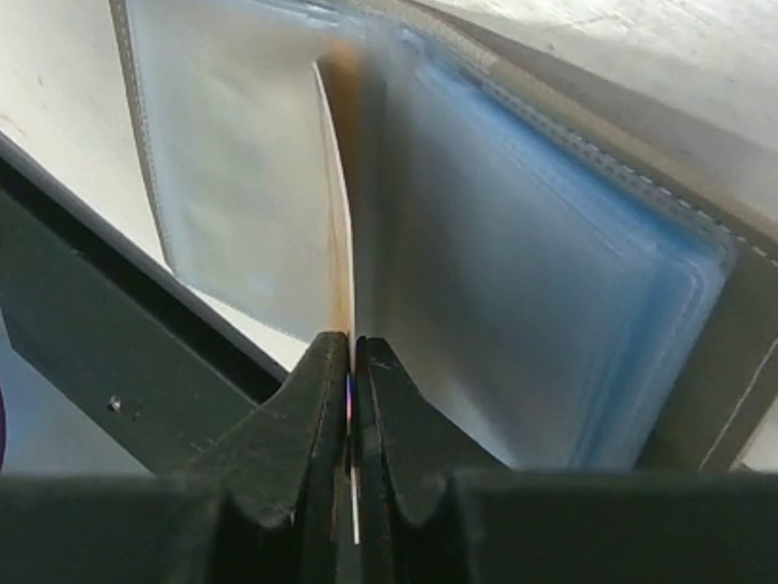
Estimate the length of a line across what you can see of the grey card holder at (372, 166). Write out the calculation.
Actual size: about 16.2 cm
Opposite edges: (114, 23), (774, 394)
Size in pixels = sqrt((774 - 114)^2 + (394 - 23)^2) = 757 px
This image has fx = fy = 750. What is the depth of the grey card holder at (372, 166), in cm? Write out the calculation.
Distance from the camera = focal length * actual size / size in pixels = 750 * 16.2 / 757 = 16.1 cm
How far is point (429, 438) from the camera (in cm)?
9.1
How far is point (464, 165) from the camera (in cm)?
13.1
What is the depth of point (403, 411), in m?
0.10
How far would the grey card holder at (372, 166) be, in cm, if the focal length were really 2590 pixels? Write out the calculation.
Distance from the camera = focal length * actual size / size in pixels = 2590 * 16.2 / 757 = 55.4 cm
